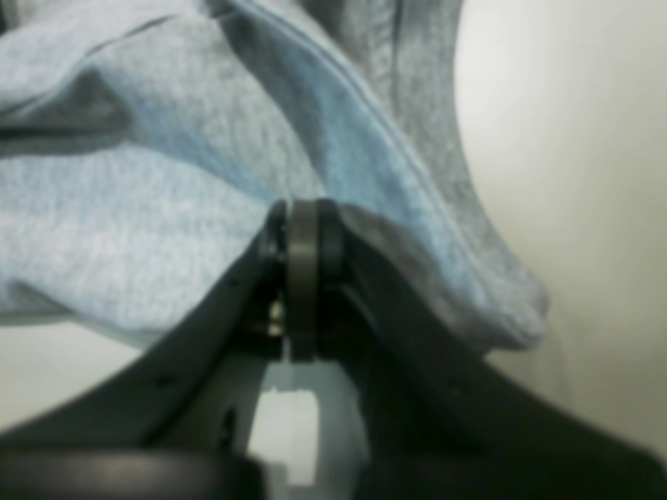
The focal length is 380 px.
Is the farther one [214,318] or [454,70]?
[454,70]

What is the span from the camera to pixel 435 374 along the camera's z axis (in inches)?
2.41

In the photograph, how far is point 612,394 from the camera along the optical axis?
113 mm

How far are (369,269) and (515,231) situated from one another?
5.6 cm

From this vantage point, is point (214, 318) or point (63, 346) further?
point (63, 346)

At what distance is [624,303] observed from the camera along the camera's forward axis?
0.376ft

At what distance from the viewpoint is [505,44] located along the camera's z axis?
120mm

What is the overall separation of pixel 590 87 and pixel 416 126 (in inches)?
2.12

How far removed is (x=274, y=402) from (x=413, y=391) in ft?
0.237

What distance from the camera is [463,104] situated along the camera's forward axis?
117mm

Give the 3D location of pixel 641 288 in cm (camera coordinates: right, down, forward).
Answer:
(8.8, 1.1, 11.5)

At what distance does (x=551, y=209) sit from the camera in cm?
11.8

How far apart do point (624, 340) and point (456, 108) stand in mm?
83

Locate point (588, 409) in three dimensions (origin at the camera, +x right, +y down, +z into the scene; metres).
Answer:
(0.074, 0.047, 0.115)

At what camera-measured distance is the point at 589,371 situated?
0.116 metres

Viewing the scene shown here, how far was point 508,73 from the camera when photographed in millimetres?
121

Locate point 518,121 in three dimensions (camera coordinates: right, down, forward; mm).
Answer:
(56, -39, 119)

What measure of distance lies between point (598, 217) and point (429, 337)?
0.080 m

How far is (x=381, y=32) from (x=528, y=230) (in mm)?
74

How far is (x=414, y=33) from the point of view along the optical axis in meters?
0.114
